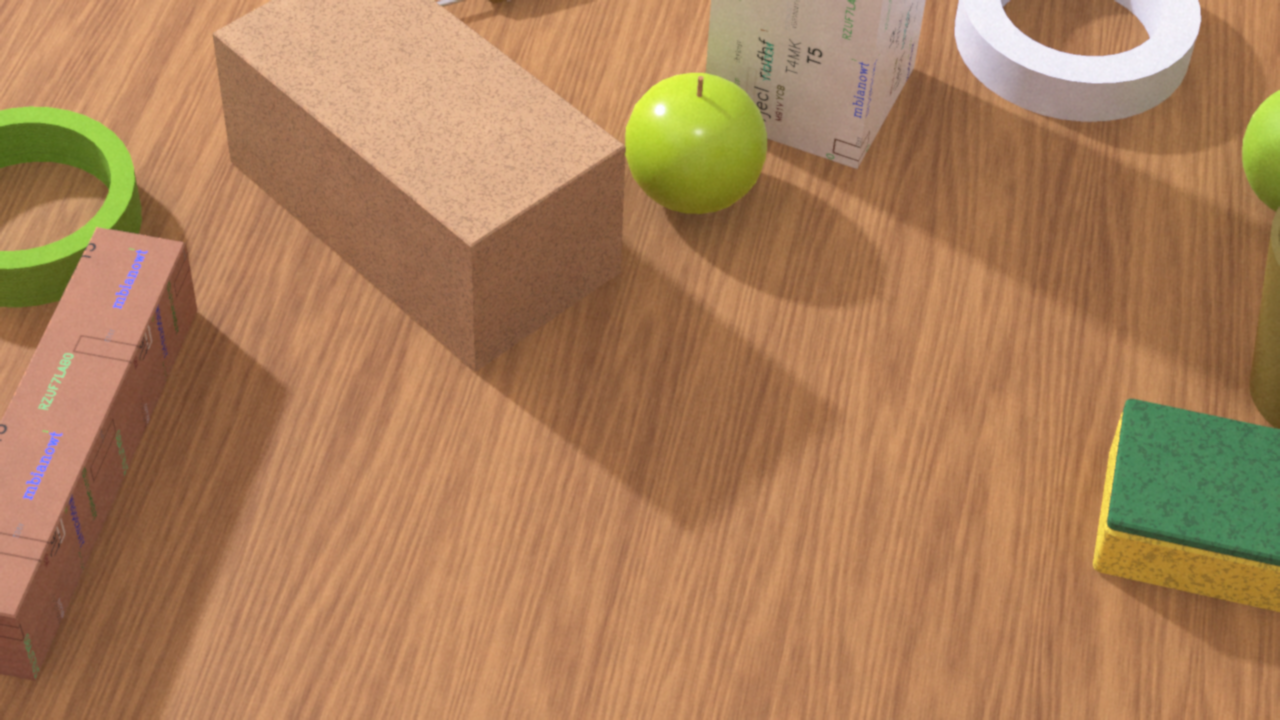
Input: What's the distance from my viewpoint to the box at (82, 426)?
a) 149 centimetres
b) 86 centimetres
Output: b
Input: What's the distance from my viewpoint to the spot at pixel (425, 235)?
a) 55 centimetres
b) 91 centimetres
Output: b
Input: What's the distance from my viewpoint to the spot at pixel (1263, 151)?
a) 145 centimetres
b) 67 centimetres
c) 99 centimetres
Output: c
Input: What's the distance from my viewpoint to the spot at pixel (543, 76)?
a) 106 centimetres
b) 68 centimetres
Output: a
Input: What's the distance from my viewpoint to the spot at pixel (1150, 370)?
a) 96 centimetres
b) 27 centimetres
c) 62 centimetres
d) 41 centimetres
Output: a
